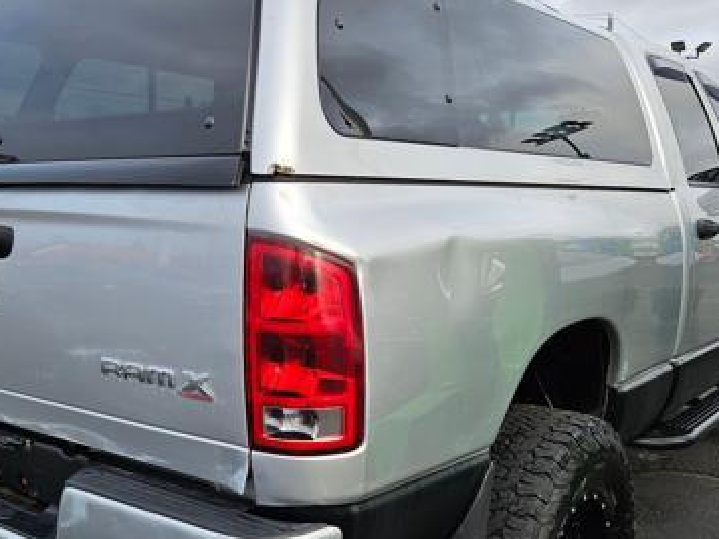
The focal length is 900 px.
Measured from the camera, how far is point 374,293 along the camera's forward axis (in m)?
1.80

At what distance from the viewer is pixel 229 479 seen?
1838 millimetres

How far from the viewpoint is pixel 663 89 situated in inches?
145

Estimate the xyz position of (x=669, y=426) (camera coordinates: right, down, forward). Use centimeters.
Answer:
(119, 61, 357)

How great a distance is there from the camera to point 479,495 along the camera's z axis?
2155 millimetres

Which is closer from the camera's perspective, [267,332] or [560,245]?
[267,332]

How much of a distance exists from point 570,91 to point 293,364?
1.66 metres

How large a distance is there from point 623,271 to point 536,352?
2.01 feet

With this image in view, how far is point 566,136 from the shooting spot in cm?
285

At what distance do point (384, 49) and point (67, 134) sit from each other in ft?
2.59

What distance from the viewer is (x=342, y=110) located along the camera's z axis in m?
1.96

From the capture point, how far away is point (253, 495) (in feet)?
5.96

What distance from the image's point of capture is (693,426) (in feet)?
11.5

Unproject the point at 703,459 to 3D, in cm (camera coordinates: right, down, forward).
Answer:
(181, 101, 491)

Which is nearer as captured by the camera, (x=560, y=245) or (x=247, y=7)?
(x=247, y=7)

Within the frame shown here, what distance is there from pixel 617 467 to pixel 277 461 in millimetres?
1190

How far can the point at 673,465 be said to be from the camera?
15.7 ft

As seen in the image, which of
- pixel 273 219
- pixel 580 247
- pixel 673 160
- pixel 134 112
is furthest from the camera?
pixel 673 160

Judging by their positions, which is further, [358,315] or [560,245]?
[560,245]

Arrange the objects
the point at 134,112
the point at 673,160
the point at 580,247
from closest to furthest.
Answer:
the point at 134,112 < the point at 580,247 < the point at 673,160

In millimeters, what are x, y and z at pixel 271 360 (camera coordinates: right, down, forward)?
(-174, 179, 1766)

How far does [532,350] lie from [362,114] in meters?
0.75

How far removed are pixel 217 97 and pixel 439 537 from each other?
1111 millimetres
